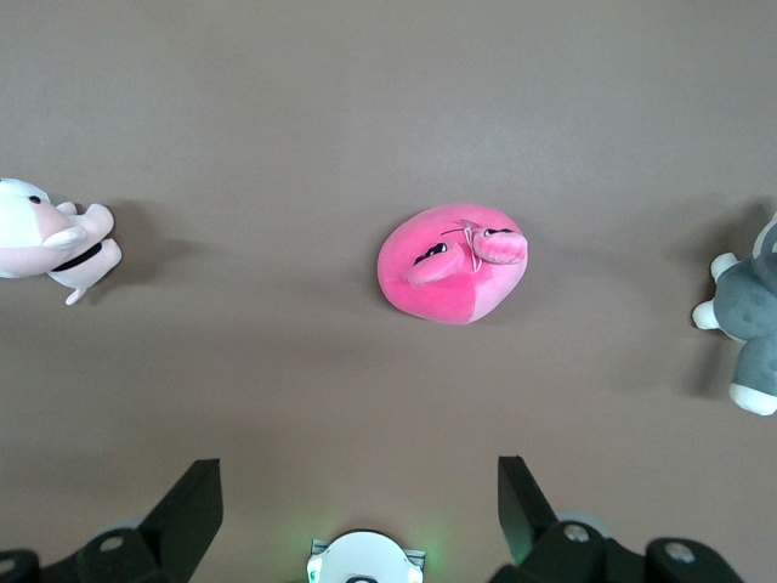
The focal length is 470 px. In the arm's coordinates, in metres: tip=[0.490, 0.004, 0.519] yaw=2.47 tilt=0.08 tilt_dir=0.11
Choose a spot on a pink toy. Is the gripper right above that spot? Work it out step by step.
Pink toy: at (452, 261)
Where the gripper would land: (398, 283)
Offset right in the picture ≈ 0.059 m
Offset up in the picture ≈ 0.034 m
Picture right, in the arm's axes = (cos(yaw), sin(yaw)) = (cos(2.47), sin(2.47)) = (-0.783, 0.622)
Picture up, in the arm's axes = (-sin(yaw), cos(yaw)) = (-0.622, -0.783)
Move = offset right × picture right + offset up × picture up = 0.059 × (-0.783, 0.622) + 0.034 × (-0.622, -0.783) = (-0.067, 0.010) m
Target = tip + move = (0.490, 0.004) + (-0.067, 0.010) = (0.423, 0.014) m
Distance to move = √((-0.067)² + 0.010²) = 0.068 m
Lined up (within 0.02 m)? 0.068 ≥ 0.02, so no
